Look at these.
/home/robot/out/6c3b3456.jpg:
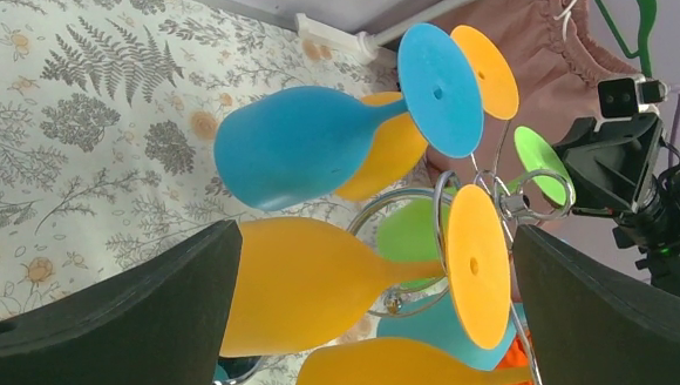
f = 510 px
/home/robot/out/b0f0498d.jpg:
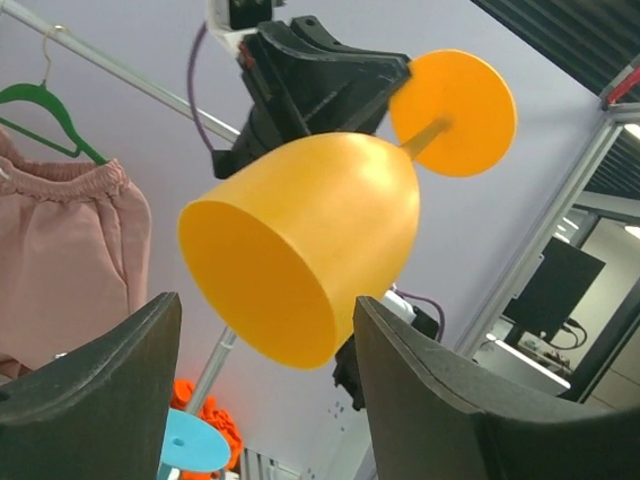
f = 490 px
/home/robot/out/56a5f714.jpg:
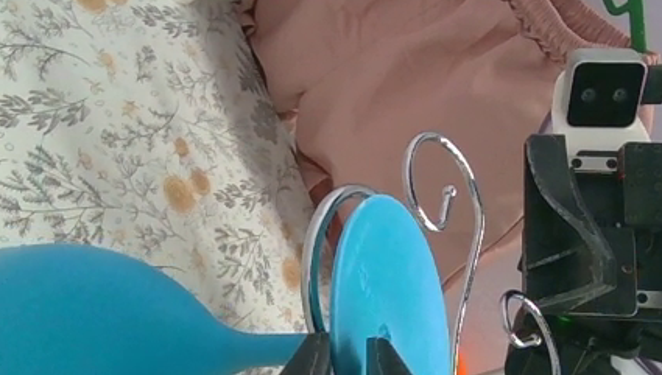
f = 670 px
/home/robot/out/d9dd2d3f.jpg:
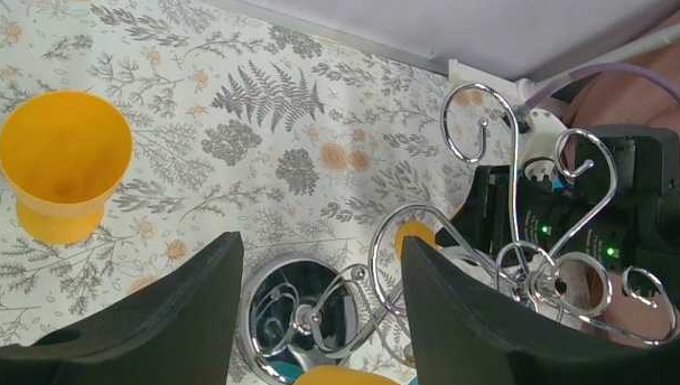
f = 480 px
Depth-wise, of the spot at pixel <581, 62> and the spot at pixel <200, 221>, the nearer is the spot at pixel <200, 221>.
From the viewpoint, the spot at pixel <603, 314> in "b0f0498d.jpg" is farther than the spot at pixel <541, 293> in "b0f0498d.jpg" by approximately 444.5 cm.
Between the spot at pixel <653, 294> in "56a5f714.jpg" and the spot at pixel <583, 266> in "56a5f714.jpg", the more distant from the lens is the spot at pixel <653, 294> in "56a5f714.jpg".
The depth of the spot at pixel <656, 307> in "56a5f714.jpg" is 35.9 cm.
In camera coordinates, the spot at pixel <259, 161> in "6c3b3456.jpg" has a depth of 33.2 cm.
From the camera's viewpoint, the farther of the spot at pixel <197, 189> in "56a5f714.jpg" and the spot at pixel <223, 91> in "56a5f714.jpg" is the spot at pixel <223, 91> in "56a5f714.jpg".
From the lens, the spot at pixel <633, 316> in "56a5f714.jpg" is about 36.7 cm away.
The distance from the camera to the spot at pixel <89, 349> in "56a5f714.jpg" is 15.3 cm.
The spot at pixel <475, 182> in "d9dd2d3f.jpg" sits 48.0 cm from the camera.
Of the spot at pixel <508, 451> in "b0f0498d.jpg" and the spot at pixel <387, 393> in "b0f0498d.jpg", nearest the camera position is the spot at pixel <508, 451> in "b0f0498d.jpg".
